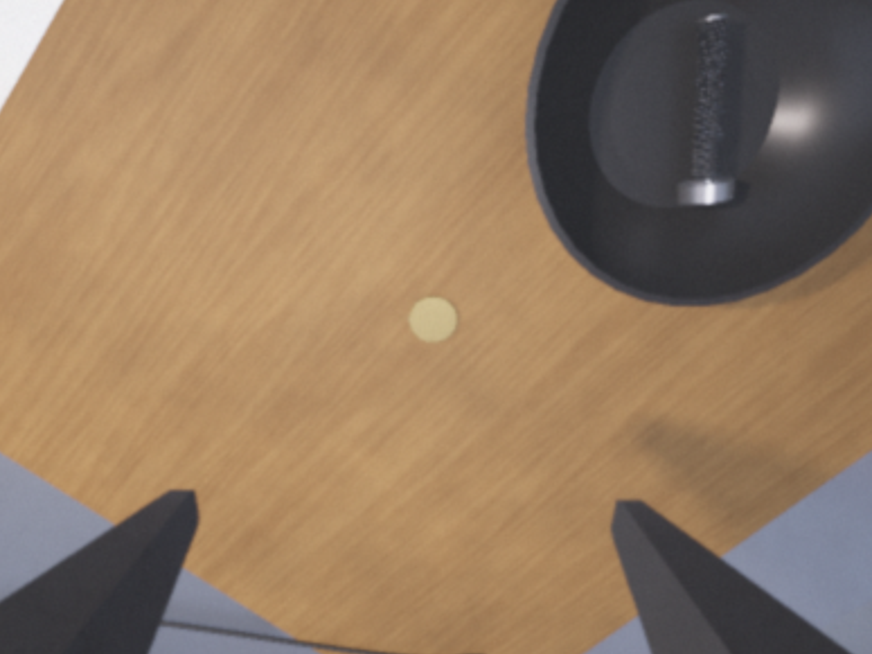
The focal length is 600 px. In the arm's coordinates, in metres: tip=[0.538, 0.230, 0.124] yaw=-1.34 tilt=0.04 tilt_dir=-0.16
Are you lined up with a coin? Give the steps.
Coin: pixel (433, 319)
Going straight down, the gripper lands at: (405, 295)
Gap right in the image ≈ 0.012 m
Gap up in the image ≈ -0.009 m
Image right, in the arm's axes = (cos(yaw), sin(yaw)) = (cos(-1.34), sin(-1.34)) = (0.229, -0.973)
Image up, in the arm's axes = (-sin(yaw), cos(yaw)) = (0.973, 0.229)
Move = gap right * image right + gap up * image up = 0.012 * (0.229, -0.973) + (-0.009) * (0.973, 0.229) = (-0.006, -0.014) m
New position = tip + move = (0.538, 0.230) + (-0.006, -0.014) = (0.532, 0.216) m
Length of the move = sqrt((-0.006)^2 + (-0.014)^2) = 0.015 m
Lined up (within 0.02 m)? 0.015 < 0.02, so yes
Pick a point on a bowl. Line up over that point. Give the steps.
Bowl: pixel (792, 84)
Going straight down, the gripper lands at: (405, 295)
Gap right in the image ≈ 0.138 m
Gap up in the image ≈ 0.083 m
Image right, in the arm's axes = (cos(yaw), sin(yaw)) = (cos(-1.34), sin(-1.34)) = (0.229, -0.973)
Image up, in the arm's axes = (-sin(yaw), cos(yaw)) = (0.973, 0.229)
Move = gap right * image right + gap up * image up = 0.138 * (0.229, -0.973) + 0.083 * (0.973, 0.229) = (0.112, -0.115) m
New position = tip + move = (0.538, 0.230) + (0.112, -0.115) = (0.650, 0.115) m
Length of the move = sqrt(0.112^2 + (-0.115)^2) = 0.161 m
Lined up to begin with (within 0.02 m)? 0.161 >= 0.02, so no
